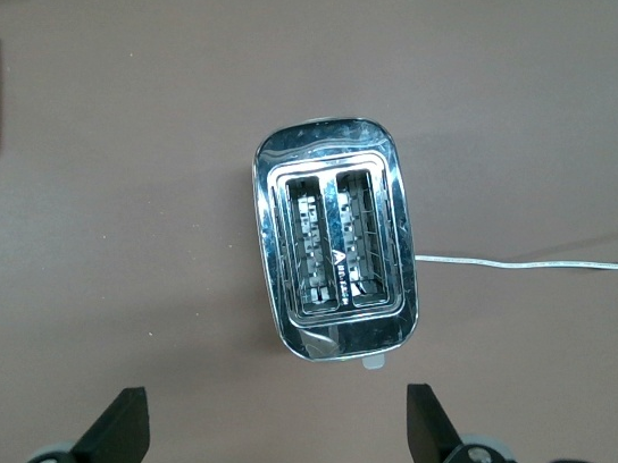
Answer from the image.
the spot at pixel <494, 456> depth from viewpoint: 4.1 inches
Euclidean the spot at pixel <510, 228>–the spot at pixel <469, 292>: 4.3 inches
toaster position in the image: <337, 237>
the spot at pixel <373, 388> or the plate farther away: no plate in this image
